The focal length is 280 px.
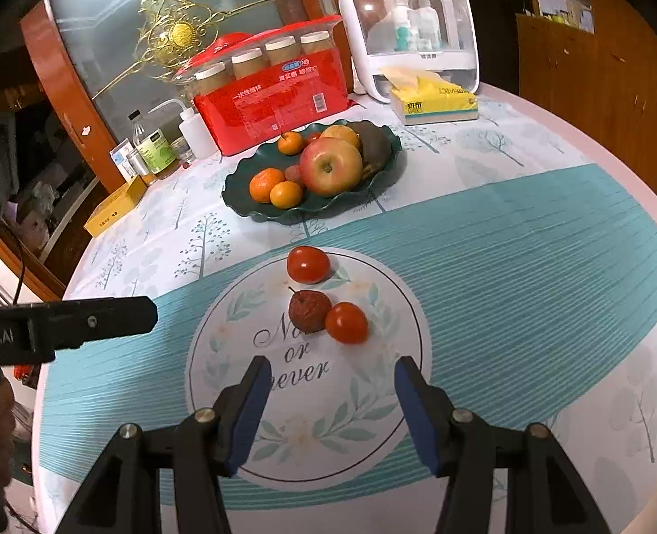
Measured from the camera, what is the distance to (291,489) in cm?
13.2

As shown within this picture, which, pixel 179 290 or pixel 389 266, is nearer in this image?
pixel 389 266

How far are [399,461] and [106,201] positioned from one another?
811mm

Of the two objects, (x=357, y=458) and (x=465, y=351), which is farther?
(x=465, y=351)

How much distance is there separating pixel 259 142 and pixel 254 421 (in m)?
0.529

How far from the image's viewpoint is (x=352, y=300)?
8.50 inches

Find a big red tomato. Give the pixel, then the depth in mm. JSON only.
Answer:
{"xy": [308, 264], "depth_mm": 221}

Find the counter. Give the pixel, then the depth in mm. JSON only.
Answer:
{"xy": [534, 259], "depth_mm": 193}

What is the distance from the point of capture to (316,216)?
0.974 ft

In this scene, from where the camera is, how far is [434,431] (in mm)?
65

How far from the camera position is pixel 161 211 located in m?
0.448

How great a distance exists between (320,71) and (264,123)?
14.9cm

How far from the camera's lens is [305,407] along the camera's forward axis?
0.556 feet

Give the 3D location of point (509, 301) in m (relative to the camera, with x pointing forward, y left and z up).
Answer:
(0.178, -0.139, -0.024)

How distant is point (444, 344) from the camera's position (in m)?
0.173

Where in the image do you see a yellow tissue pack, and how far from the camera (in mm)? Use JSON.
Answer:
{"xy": [435, 100], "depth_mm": 362}

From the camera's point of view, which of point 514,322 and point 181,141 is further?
point 181,141

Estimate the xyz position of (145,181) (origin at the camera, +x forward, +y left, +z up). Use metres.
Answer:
(0.584, 0.482, 0.237)

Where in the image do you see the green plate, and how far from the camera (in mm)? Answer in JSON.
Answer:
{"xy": [242, 201], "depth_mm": 326}

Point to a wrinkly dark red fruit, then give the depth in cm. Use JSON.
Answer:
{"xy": [309, 311], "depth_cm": 19.1}

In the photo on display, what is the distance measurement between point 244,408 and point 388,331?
5.20 inches

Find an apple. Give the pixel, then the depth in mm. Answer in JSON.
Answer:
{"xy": [330, 166], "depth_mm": 269}

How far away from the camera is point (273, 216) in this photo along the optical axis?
278 mm
